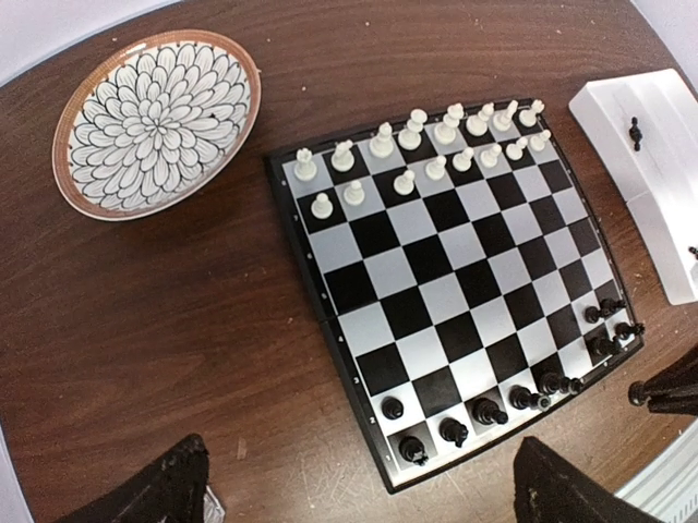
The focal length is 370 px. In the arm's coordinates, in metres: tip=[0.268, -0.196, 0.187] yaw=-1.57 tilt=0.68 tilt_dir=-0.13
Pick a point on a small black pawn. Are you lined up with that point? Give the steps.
Small black pawn: pixel (452, 429)
Going straight down, the gripper lands at: (338, 400)
Error right in the image ≈ 0.083 m
Error up in the image ≈ -0.023 m
Image right, in the arm's axes = (cos(yaw), sin(yaw)) = (cos(-1.57), sin(-1.57)) = (0.001, -1.000)
Image up, in the arm's axes = (-sin(yaw), cos(yaw)) = (1.000, 0.001)
Move = error right × image right + error up × image up = 0.083 × (0.001, -1.000) + (-0.023) × (1.000, 0.001) = (-0.023, -0.083) m
New position = tip + move = (0.268, -0.196) + (-0.023, -0.083) = (0.245, -0.279) m
Length of the move = √((-0.023)² + (-0.083)²) = 0.086 m
Lined up (within 0.02 m)? 0.086 ≥ 0.02, so no
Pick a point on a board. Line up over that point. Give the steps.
Board: pixel (452, 289)
Going straight down, the gripper lands at: (338, 400)
Error right in the image ≈ 0.085 m
Error up in the image ≈ 0.083 m
Image right, in the arm's axes = (cos(yaw), sin(yaw)) = (cos(-1.57), sin(-1.57)) = (0.001, -1.000)
Image up, in the arm's axes = (-sin(yaw), cos(yaw)) = (1.000, 0.001)
Move = error right × image right + error up × image up = 0.085 × (0.001, -1.000) + 0.083 × (1.000, 0.001) = (0.083, -0.085) m
New position = tip + move = (0.268, -0.196) + (0.083, -0.085) = (0.351, -0.281) m
Length of the move = √(0.083² + (-0.085)²) = 0.119 m
Already lined up (within 0.02 m)? 0.119 ≥ 0.02, so no
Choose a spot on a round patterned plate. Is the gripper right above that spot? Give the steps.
Round patterned plate: pixel (164, 113)
Going straight down, the gripper lands at: (338, 400)
Error right in the image ≈ -0.172 m
Error up in the image ≈ 0.245 m
Image right, in the arm's axes = (cos(yaw), sin(yaw)) = (cos(-1.57), sin(-1.57)) = (0.001, -1.000)
Image up, in the arm's axes = (-sin(yaw), cos(yaw)) = (1.000, 0.001)
Move = error right × image right + error up × image up = -0.172 × (0.001, -1.000) + 0.245 × (1.000, 0.001) = (0.245, 0.172) m
New position = tip + move = (0.268, -0.196) + (0.245, 0.172) = (0.513, -0.024) m
Length of the move = √(0.245² + 0.172²) = 0.299 m
Lined up (within 0.02 m)? 0.299 ≥ 0.02, so no
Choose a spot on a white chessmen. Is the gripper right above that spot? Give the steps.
White chessmen: pixel (410, 138)
Going straight down, the gripper lands at: (338, 400)
Error right in the image ≈ 0.056 m
Error up in the image ≈ 0.209 m
Image right, in the arm's axes = (cos(yaw), sin(yaw)) = (cos(-1.57), sin(-1.57)) = (0.001, -1.000)
Image up, in the arm's axes = (-sin(yaw), cos(yaw)) = (1.000, 0.001)
Move = error right × image right + error up × image up = 0.056 × (0.001, -1.000) + 0.209 × (1.000, 0.001) = (0.209, -0.056) m
New position = tip + move = (0.268, -0.196) + (0.209, -0.056) = (0.477, -0.252) m
Length of the move = √(0.209² + (-0.056)²) = 0.216 m
Lined up (within 0.02 m)? 0.216 ≥ 0.02, so no
